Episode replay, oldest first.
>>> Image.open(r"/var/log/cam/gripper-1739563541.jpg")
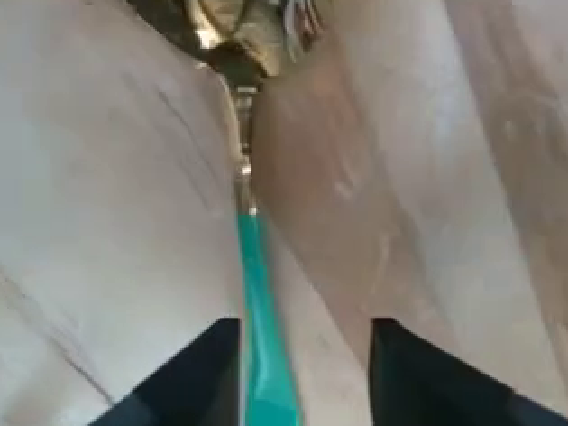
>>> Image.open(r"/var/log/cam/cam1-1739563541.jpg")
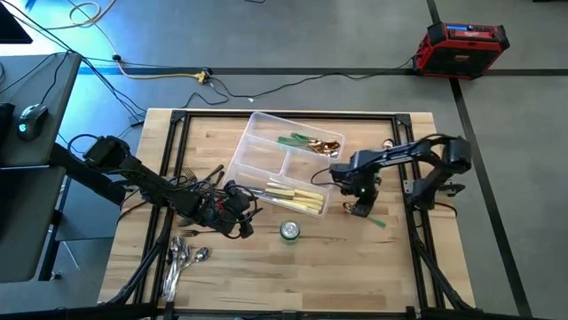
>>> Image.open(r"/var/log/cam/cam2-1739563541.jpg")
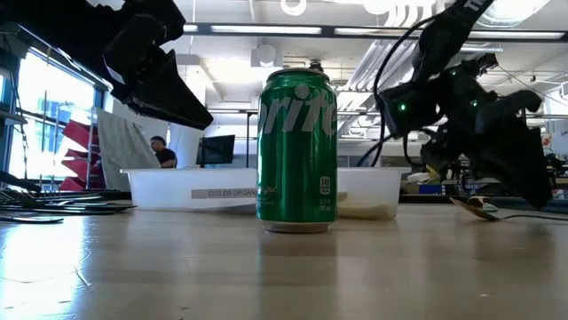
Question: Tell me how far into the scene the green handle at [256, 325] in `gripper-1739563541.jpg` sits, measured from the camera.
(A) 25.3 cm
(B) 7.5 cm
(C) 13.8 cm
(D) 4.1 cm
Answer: C

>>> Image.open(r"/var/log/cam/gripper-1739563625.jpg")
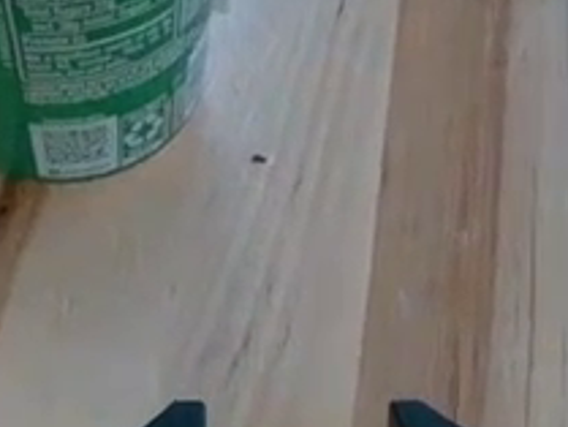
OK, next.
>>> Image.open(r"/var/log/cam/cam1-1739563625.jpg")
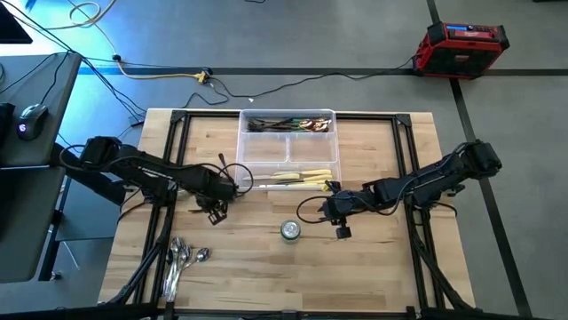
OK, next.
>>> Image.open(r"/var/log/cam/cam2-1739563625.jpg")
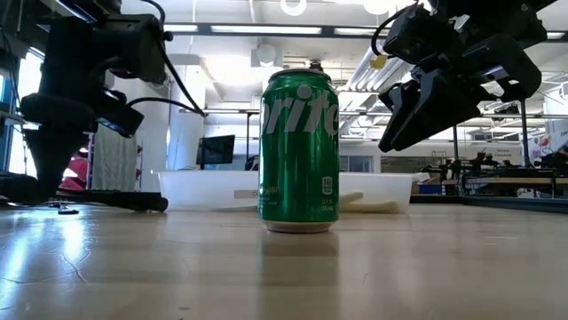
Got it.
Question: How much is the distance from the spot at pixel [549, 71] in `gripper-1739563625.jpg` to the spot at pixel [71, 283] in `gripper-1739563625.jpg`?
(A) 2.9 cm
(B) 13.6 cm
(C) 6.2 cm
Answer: B

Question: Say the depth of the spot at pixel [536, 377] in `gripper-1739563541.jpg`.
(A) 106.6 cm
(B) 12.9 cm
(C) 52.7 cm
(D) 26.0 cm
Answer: B

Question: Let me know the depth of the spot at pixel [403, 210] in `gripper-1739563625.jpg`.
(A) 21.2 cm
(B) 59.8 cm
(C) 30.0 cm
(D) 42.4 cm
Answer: A

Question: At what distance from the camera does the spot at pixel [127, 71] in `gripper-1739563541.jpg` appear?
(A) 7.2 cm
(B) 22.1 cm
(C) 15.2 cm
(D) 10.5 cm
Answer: D

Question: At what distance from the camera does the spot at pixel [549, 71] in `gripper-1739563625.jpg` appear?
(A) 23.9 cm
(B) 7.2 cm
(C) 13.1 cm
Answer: A

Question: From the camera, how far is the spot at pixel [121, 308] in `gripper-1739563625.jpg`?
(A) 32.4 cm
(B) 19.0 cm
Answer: B

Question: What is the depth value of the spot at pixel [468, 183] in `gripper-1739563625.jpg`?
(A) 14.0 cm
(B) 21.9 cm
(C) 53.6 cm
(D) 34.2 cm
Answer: B

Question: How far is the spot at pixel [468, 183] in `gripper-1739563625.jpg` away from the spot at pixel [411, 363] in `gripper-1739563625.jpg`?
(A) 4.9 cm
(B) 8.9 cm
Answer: A

